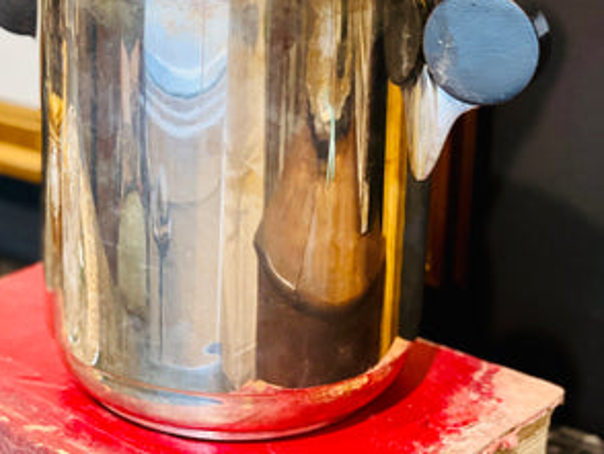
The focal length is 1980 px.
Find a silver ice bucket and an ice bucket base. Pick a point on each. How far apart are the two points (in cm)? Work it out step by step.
Silver ice bucket: pixel (233, 169), depth ≈ 85.2 cm
Ice bucket base: pixel (241, 403), depth ≈ 88.6 cm
Gap in the image plane ≈ 10.5 cm
Depth gap = 88.6 − 85.2 = 3.4 cm
Straight-line distance = √(gap in the image plane² + depth gap²) = √(10.5² + 3.4²) = 11.0 cm
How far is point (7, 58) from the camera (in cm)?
127.5
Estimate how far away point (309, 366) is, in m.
0.88
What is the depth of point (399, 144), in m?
0.89
